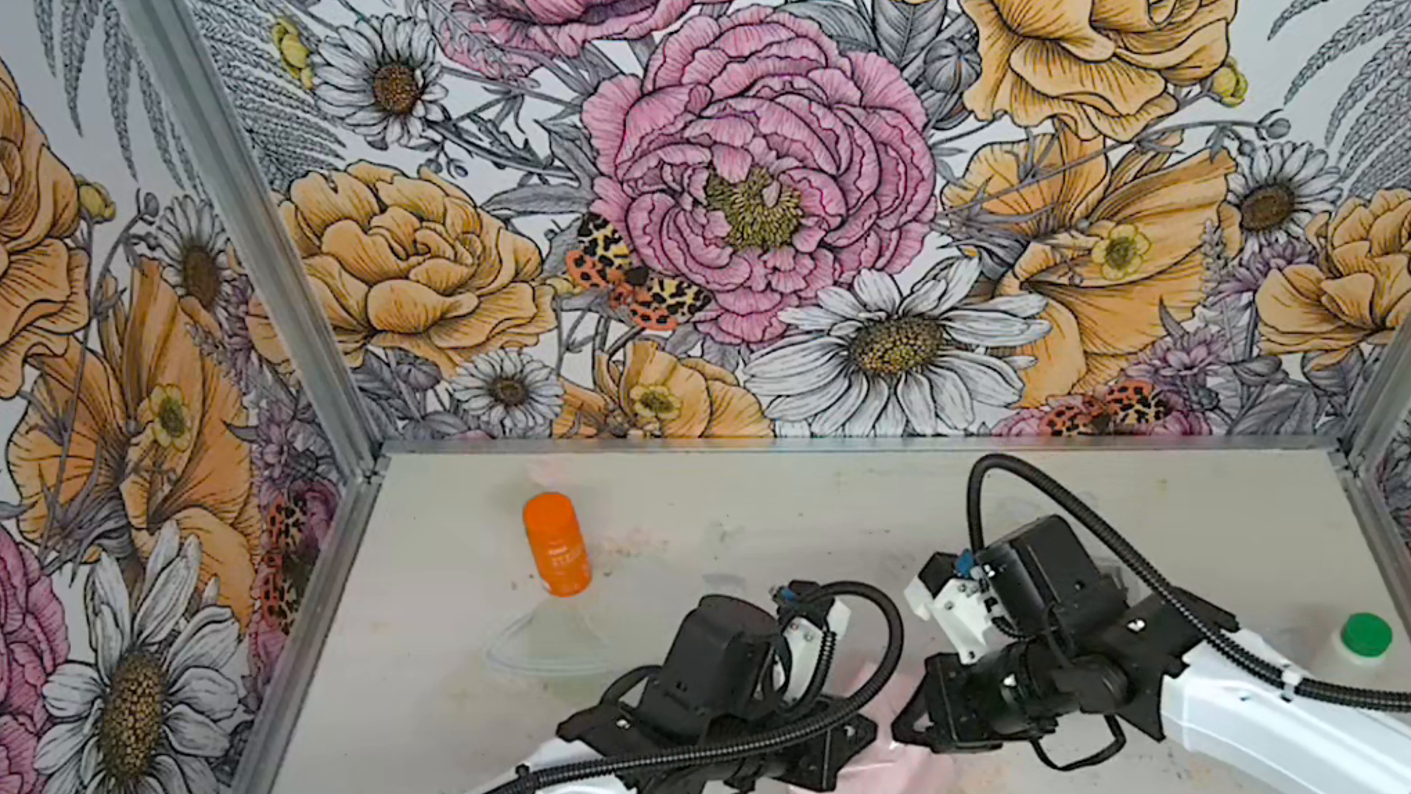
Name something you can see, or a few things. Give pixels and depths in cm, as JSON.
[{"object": "orange tube bottle", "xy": [560, 535], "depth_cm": 105.5}, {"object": "white bottle green cap", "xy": [1364, 638], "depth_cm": 95.4}]
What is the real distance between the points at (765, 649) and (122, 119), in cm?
70.5
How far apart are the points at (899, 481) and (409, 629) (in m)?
0.56
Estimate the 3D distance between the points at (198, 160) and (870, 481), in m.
0.74
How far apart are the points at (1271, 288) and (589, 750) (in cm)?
89.4
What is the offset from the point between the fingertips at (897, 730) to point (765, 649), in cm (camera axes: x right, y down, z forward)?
-9.7, -7.8, -14.1
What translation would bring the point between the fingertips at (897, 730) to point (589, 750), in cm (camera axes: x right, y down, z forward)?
-19.6, -2.6, -21.1
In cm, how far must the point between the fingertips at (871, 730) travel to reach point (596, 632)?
35.7
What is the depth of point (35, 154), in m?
0.77
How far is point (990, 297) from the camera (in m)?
1.14
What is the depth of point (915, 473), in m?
1.24
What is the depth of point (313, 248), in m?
1.08
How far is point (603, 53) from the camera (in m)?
0.94
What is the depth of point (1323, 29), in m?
0.93
